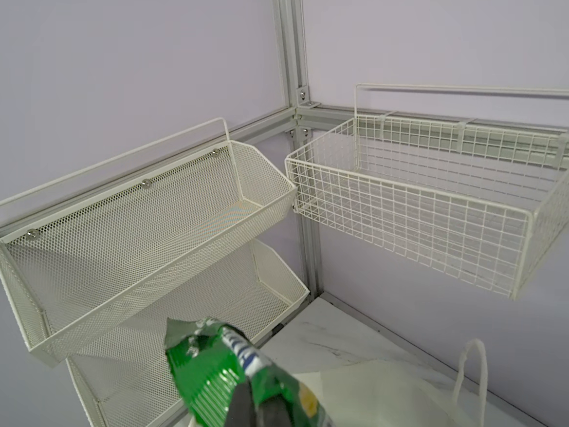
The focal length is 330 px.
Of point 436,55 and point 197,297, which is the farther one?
point 197,297

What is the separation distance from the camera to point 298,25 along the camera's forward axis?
540 millimetres

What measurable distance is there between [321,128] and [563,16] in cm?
31.1

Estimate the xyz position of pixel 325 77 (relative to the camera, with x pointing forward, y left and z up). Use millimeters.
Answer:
(553, -65, 212)

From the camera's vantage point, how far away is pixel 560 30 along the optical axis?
0.34 meters

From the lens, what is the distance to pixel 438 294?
0.57 meters

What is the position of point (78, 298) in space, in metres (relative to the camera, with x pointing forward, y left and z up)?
(0.401, 0.268, -0.103)

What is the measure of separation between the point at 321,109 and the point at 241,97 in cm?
13.7

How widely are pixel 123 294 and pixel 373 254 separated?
1.537 feet

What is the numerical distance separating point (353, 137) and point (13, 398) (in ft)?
1.95

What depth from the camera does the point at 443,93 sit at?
0.43 meters

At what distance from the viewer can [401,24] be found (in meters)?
0.43

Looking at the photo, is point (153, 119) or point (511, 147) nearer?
point (511, 147)

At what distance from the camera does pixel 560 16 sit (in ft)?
1.09

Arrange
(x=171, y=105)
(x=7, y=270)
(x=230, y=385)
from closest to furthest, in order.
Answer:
(x=230, y=385)
(x=7, y=270)
(x=171, y=105)

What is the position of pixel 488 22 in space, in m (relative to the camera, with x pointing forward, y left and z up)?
(0.371, -0.216, 0.191)

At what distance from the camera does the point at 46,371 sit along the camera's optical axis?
42.3cm

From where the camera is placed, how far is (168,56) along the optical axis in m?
0.43

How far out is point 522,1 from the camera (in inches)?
13.59

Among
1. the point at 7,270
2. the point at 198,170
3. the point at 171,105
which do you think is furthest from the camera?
the point at 198,170

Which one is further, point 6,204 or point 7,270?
point 6,204

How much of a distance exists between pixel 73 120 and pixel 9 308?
0.23 metres

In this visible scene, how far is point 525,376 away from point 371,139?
1.295 ft
